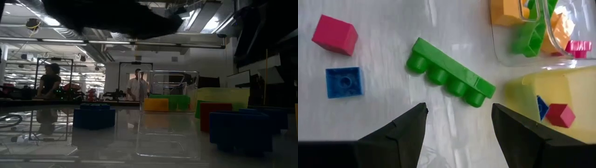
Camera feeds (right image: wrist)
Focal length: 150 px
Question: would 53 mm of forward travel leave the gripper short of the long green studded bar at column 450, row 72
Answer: Yes

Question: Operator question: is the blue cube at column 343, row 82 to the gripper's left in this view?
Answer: Yes

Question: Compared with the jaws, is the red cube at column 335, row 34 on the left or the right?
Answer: Left

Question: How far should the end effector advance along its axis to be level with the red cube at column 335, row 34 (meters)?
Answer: 0.071 m

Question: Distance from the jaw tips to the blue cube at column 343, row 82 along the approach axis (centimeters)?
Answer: 6.0 cm

